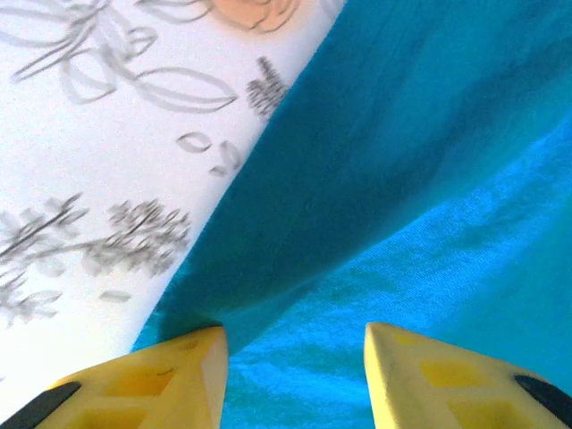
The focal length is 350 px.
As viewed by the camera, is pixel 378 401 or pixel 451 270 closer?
pixel 378 401

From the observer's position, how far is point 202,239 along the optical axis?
0.086 meters

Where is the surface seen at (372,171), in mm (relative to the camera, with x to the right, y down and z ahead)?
(23, -12, 98)

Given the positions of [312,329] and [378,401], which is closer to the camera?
[378,401]

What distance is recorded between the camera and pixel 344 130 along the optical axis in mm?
92

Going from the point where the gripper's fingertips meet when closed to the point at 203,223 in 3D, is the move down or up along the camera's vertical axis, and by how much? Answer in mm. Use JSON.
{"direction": "up", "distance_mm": 32}

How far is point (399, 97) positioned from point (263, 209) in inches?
1.92

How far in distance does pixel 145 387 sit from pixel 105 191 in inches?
1.67

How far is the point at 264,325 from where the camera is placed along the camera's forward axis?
0.102 meters

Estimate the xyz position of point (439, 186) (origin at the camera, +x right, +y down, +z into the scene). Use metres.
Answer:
(0.047, -0.009, 0.109)

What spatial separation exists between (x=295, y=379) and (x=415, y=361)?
5.4 centimetres

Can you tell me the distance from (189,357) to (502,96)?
0.115 metres

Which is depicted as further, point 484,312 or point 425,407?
point 484,312

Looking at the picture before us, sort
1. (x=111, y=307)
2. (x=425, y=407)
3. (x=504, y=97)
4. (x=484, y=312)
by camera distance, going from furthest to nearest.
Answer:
(x=484, y=312), (x=504, y=97), (x=111, y=307), (x=425, y=407)

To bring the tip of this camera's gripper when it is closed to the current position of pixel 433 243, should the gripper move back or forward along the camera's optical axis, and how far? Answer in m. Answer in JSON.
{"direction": "forward", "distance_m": 0.025}

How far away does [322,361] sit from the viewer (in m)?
0.113

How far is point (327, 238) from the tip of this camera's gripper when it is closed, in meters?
0.030

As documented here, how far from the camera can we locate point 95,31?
66 millimetres

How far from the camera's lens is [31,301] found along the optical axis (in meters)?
0.074

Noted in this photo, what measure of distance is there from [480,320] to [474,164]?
67 millimetres

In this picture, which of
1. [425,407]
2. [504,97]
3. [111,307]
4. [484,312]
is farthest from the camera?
[484,312]

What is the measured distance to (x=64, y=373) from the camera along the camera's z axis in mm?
80

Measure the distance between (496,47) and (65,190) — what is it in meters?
0.121

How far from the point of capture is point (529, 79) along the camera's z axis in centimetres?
10.8

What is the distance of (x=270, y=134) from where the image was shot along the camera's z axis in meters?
0.086

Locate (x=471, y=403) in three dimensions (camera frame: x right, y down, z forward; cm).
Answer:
(3.1, 3.2, 5.8)

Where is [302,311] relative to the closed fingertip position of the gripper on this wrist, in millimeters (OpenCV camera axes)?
(2, -5, 13)
